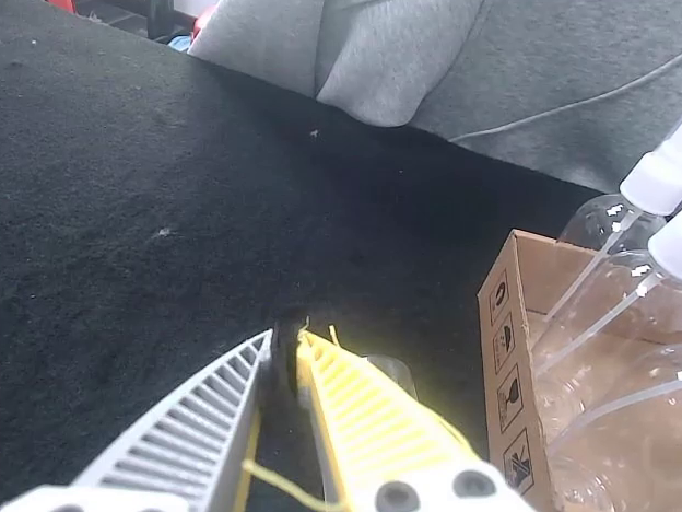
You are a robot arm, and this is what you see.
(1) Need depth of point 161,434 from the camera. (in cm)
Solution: The depth is 9.2 centimetres.
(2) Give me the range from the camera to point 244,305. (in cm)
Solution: 26.9 centimetres, roughly.
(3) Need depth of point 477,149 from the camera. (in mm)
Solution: 448 millimetres, roughly.
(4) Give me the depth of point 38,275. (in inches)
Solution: It's 10.0 inches away.
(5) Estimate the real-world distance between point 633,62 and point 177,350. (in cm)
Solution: 35.0 centimetres
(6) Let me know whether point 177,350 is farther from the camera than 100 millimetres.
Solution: yes
